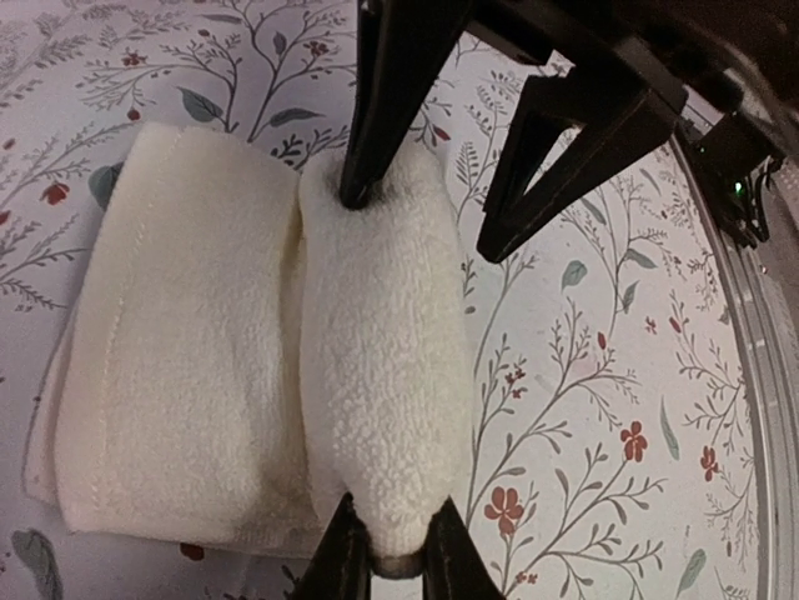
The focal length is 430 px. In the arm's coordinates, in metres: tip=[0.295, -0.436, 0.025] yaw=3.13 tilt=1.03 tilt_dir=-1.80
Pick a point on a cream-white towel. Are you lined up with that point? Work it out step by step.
Cream-white towel: pixel (170, 396)
Spot straight below the gripper: (397, 509)
Gap right in the picture ~ -0.058 m
Gap up in the picture ~ 0.023 m
Picture right, in the arm's axes = (cos(yaw), sin(yaw)) = (cos(3.13), sin(3.13)) = (-1.000, 0.012)
Picture up, in the arm's axes = (-sin(yaw), cos(yaw)) = (-0.012, -1.000)
Move = gap right * picture right + gap up * picture up = -0.058 * (-1.000, 0.012) + 0.023 * (-0.012, -1.000) = (0.058, -0.024) m
New position = tip + move = (0.295, -0.436) + (0.058, -0.024) = (0.353, -0.460) m
Length of the move = sqrt(0.058**2 + (-0.024)**2) = 0.063 m
Lined up (within 0.02 m)? 0.063 >= 0.02, so no
